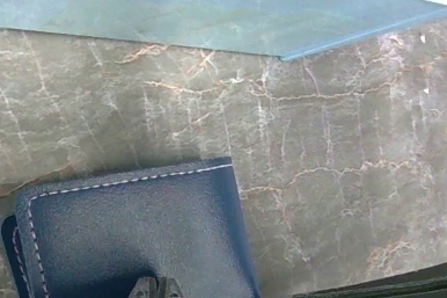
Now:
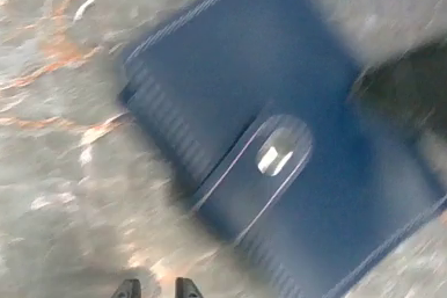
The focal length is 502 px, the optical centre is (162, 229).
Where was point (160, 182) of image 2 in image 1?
out of view
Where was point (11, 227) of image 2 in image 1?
out of view
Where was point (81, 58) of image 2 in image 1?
out of view
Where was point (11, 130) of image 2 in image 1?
out of view
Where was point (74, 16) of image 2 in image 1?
out of view
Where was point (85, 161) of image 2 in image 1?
out of view
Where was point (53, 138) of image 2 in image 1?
out of view
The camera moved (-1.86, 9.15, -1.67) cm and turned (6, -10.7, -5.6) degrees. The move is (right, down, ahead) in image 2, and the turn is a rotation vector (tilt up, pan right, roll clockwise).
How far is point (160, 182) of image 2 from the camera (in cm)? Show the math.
Same point in image 1: out of view, so can't triangulate
Depth ≈ 16.9 cm
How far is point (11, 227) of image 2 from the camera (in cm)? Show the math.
Same point in image 1: out of view, so can't triangulate
Depth ≈ 15.5 cm
